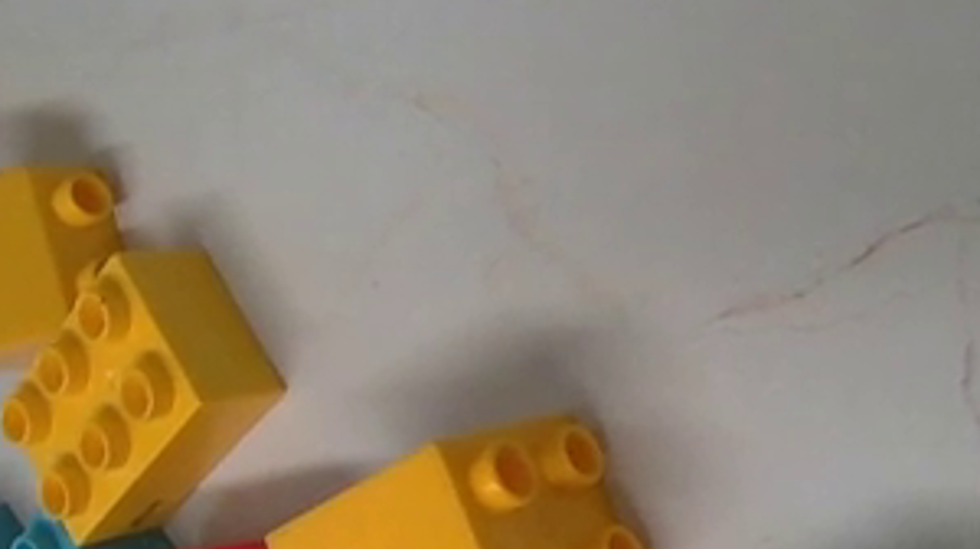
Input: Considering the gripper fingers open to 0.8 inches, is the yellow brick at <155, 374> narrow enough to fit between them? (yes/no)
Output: no
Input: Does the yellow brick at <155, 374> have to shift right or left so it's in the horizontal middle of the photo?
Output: right
